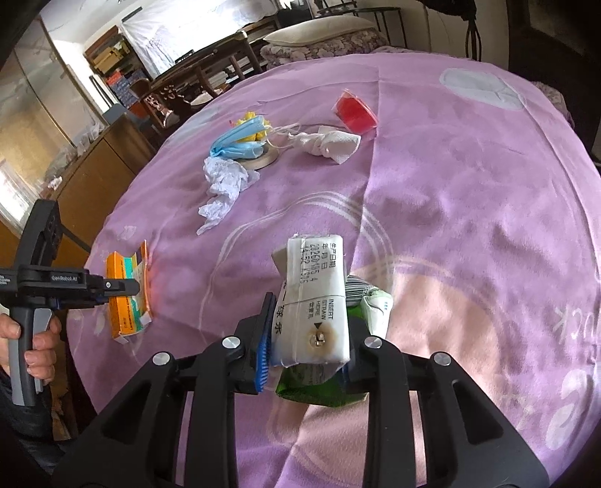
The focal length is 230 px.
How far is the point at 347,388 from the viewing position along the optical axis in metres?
0.063

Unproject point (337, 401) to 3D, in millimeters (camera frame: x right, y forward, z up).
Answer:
(15, 80, -68)

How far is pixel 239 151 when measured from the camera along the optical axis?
0.810 feet

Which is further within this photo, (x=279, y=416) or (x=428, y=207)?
(x=428, y=207)

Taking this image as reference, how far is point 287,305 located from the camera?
0.086 metres

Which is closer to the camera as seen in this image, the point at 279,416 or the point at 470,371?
the point at 470,371

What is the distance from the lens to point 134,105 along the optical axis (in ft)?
6.791

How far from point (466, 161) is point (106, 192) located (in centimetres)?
91.9

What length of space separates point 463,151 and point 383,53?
417mm

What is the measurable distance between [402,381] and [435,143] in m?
0.218

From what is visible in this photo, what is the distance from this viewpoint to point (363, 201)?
0.567 feet

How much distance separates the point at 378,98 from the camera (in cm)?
25.8

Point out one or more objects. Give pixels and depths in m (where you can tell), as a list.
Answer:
- crushed green-and-white drink carton (314, 312): 0.079 m
- wooden cabinet (101, 165)
- purple cloth (470, 188): 0.149 m
- white tissue (331, 145): 0.196 m
- blue face mask (240, 145): 0.248 m
- red cup (355, 111): 0.201 m

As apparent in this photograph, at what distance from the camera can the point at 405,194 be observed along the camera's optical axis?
0.165m

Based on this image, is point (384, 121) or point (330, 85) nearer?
point (384, 121)

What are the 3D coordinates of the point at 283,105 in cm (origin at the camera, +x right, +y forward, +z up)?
(-3.0, 33.3, 22.3)

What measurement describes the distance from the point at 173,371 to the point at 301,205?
151 mm

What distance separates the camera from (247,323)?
3.59 inches
